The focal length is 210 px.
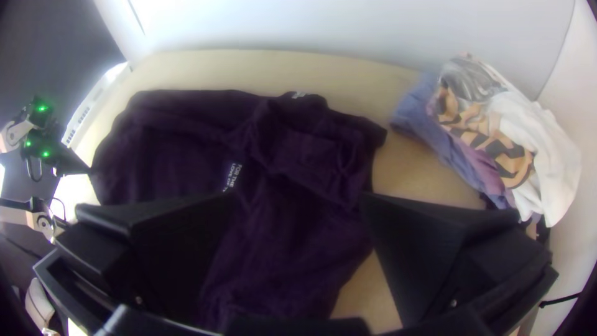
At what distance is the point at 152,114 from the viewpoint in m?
0.373

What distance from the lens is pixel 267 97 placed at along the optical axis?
1.163 ft

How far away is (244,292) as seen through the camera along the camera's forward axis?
18.7 cm

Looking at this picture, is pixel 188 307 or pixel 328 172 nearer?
pixel 188 307

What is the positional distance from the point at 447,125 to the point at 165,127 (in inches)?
18.40

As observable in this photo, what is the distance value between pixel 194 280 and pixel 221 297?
17.7 centimetres

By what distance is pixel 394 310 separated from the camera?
0.569 ft

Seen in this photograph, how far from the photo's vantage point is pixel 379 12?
1.535 ft

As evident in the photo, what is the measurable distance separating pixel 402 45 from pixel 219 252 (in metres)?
0.643

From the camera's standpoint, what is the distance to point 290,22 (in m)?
0.602

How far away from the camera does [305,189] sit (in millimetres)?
262

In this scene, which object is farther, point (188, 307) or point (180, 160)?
point (180, 160)

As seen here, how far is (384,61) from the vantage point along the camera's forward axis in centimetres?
58.8

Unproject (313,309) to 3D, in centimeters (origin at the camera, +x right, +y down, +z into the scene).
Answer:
(1.4, 16.6, 16.5)

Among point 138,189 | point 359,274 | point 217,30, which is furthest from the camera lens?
point 217,30

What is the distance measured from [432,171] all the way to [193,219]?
305mm

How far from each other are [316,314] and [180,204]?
0.191 m

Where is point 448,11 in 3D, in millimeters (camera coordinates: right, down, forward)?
(384, -339, 372)

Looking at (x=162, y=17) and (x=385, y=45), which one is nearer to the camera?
(x=385, y=45)

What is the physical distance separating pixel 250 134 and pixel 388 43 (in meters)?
0.501

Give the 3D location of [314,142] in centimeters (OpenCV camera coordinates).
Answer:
(1.8, -0.1, 24.7)

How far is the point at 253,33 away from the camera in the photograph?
0.689 m

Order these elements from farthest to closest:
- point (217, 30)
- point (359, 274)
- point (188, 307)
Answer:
point (217, 30) → point (359, 274) → point (188, 307)
